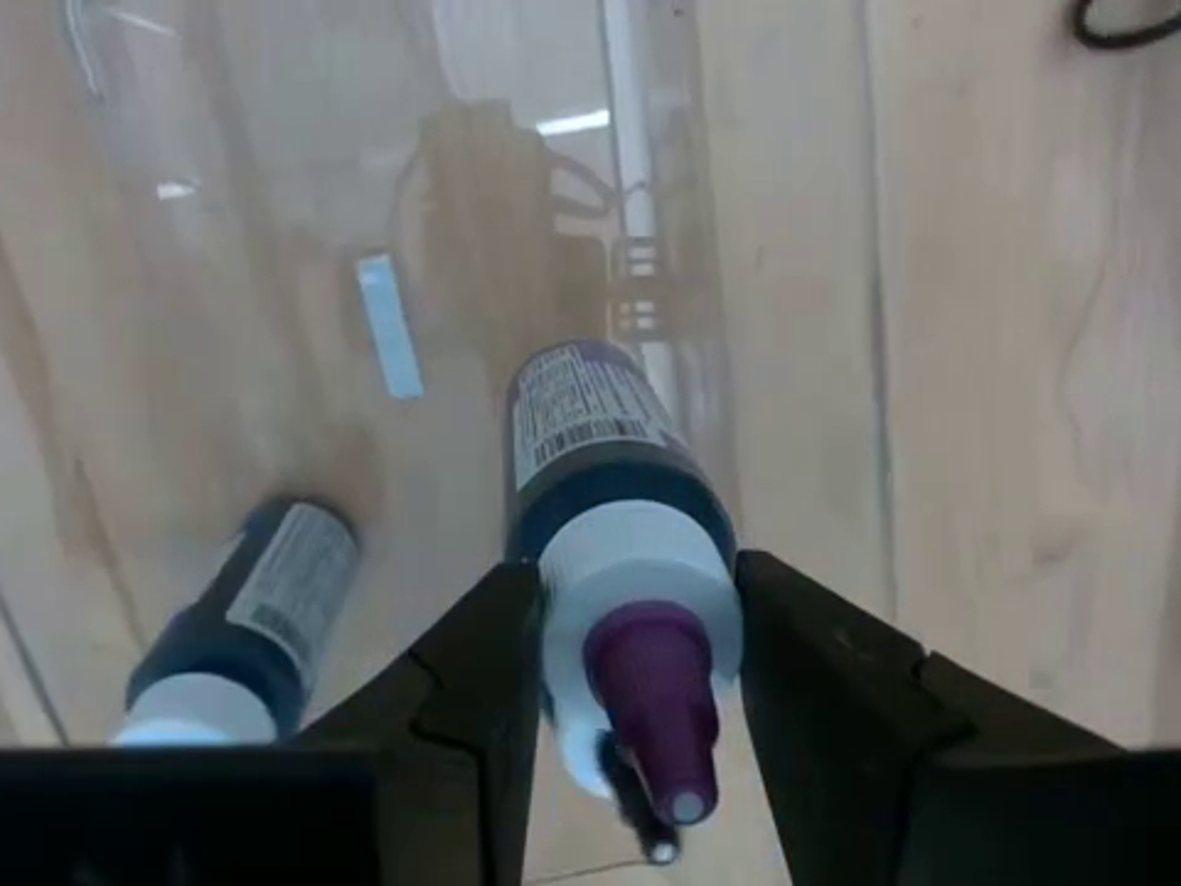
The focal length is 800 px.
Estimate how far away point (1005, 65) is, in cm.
19.3
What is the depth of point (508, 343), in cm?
20.6
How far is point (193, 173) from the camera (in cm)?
18.6
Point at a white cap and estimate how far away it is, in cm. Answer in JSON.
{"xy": [193, 710], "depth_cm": 14.0}
